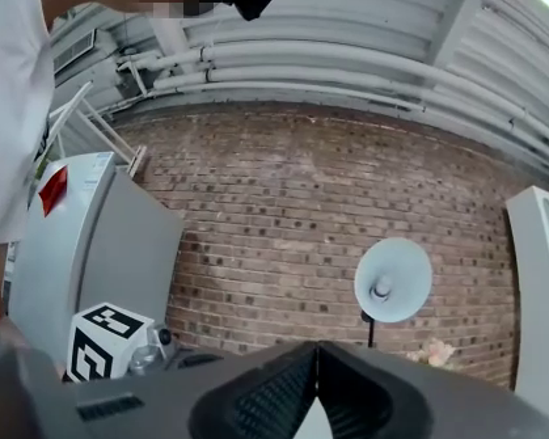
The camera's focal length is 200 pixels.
Taking depth into account, what's the distance between pixel 381,138 and pixel 448,144? Measure in cm. Number only. 60.2
Quick one: depth of pixel 381,138? Measure in cm. Number only. 120.6
Between pixel 477,302 and pixel 340,67, how much farther out is the latter? Measure in cm. Number only. 46.6
Identify whichever of pixel 448,144 and pixel 156,328 lies farther from the camera. pixel 448,144
Need depth of pixel 343,89 from the camera. Measure in cm. Number only. 118.8
